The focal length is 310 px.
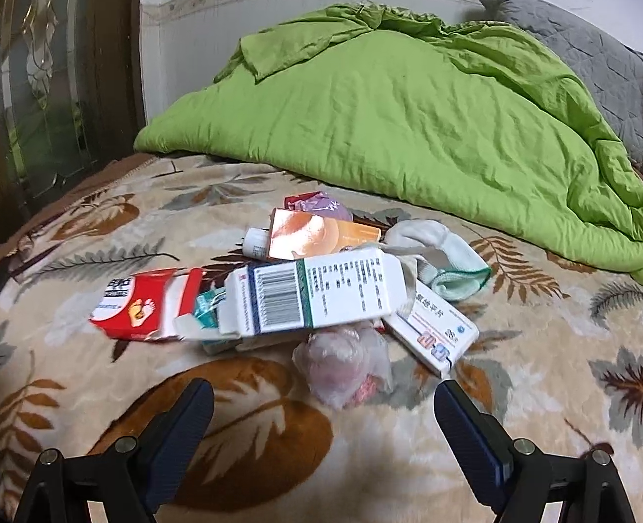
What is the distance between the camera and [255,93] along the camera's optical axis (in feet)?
1.71

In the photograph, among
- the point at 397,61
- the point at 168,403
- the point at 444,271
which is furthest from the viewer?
the point at 397,61

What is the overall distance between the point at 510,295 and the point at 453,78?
473mm

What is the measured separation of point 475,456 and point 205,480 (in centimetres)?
14.2

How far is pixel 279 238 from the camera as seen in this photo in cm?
26.3

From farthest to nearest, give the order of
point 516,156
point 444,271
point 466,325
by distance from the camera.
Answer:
point 516,156 → point 444,271 → point 466,325

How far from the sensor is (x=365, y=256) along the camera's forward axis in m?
0.15

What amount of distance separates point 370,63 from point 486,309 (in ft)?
1.63

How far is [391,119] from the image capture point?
0.48 meters

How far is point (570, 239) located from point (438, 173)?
9.58 inches

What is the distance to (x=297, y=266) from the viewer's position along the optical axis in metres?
0.15

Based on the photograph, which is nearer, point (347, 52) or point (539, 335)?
point (539, 335)

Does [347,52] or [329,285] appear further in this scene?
[347,52]

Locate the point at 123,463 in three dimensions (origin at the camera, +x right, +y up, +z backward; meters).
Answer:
(-0.052, -0.050, -0.053)

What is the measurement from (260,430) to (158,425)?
0.343 feet

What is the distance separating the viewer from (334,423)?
0.17 m

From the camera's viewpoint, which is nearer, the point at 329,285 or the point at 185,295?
the point at 329,285

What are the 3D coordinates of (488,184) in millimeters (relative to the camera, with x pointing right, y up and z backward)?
(270, 133, -436)

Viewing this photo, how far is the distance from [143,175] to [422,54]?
63.2cm

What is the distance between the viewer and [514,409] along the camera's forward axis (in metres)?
0.17

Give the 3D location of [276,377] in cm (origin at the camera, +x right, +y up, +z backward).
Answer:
(-3.1, -7.9, -19.6)

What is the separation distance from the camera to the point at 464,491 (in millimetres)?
126

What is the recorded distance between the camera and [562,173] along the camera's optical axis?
42.9 cm
